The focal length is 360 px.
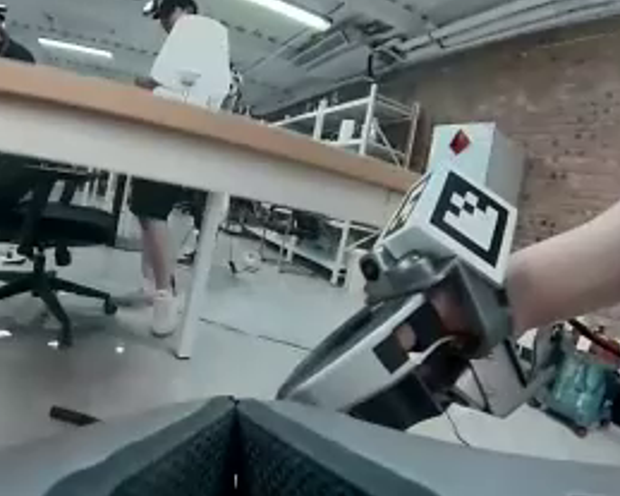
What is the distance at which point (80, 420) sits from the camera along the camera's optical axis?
0.794 metres

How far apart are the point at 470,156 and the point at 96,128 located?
2.717 metres

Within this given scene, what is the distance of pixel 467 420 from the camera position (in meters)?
1.387

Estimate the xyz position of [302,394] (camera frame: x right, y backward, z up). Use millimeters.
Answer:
(-2, -188, -78)

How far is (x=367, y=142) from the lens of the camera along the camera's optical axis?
3449 mm

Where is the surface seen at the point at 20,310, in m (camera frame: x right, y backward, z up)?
(-1.224, -1.232, -0.295)

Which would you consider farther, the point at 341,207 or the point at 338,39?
the point at 338,39

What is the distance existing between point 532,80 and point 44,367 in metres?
3.664

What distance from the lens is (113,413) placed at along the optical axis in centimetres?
90.1

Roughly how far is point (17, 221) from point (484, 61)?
3756 millimetres

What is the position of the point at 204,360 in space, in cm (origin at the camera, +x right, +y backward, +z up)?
(-41.5, -139.8, -46.6)

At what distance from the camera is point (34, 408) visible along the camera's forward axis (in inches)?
30.45

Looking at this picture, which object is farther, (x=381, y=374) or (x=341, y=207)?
(x=341, y=207)

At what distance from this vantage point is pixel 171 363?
4.258 ft

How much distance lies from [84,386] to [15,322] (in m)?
0.517

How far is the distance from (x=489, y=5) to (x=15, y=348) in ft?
13.917

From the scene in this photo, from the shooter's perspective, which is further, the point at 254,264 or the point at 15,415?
the point at 254,264

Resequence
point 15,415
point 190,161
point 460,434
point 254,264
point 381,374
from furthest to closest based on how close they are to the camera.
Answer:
point 254,264 > point 460,434 > point 15,415 > point 190,161 > point 381,374

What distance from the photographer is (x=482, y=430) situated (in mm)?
1327

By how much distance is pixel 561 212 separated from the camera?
96.90 inches

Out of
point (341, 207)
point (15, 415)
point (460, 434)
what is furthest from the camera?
point (460, 434)

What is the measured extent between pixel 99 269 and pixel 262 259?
1.980 metres

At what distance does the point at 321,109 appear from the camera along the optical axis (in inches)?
160.88
